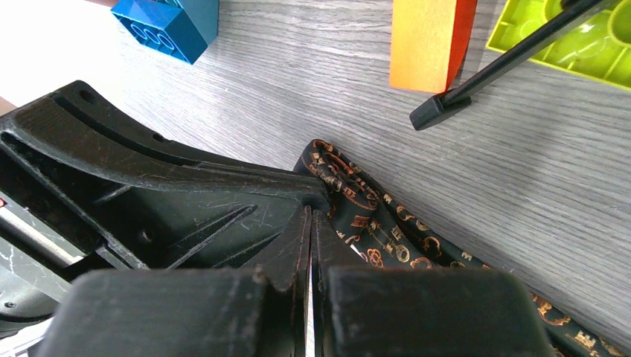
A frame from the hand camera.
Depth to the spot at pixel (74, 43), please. 45.8 cm from the camera.
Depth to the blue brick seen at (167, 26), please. 20.1 cm from the camera.
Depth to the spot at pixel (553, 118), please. 10.4 cm from the camera.
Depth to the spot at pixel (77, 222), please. 11.3 cm from the camera.
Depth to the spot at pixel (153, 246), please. 13.4 cm from the camera.
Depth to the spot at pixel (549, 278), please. 11.6 cm from the camera.
